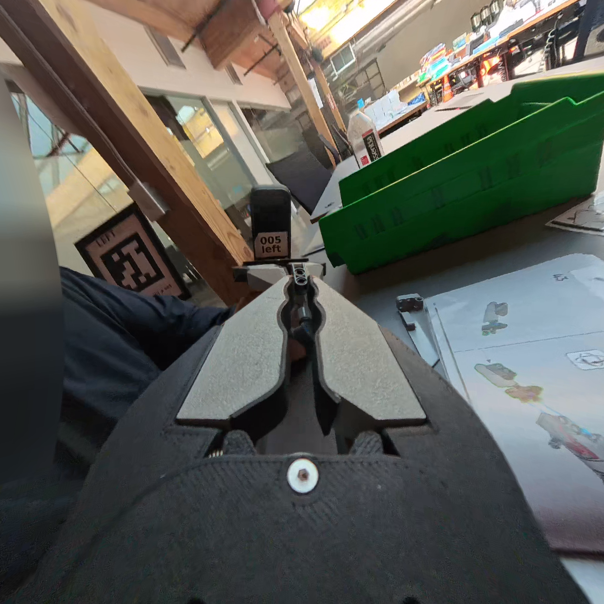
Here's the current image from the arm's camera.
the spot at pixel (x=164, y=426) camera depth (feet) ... 0.2
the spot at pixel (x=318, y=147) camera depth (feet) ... 14.5
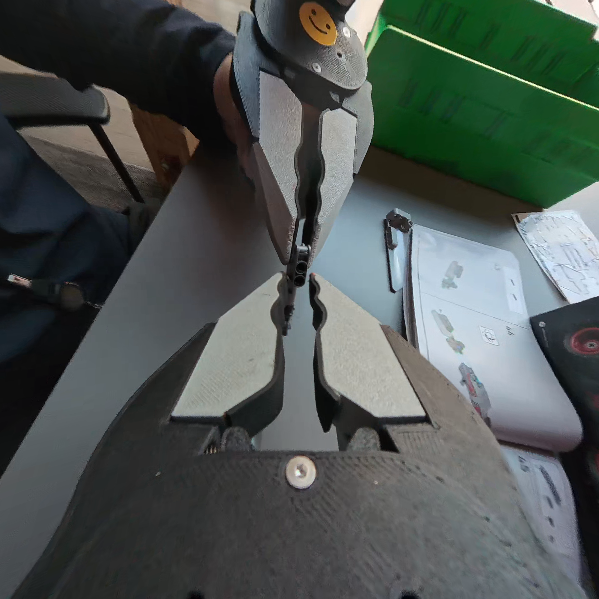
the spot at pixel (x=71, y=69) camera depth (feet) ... 0.8
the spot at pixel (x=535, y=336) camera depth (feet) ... 0.8
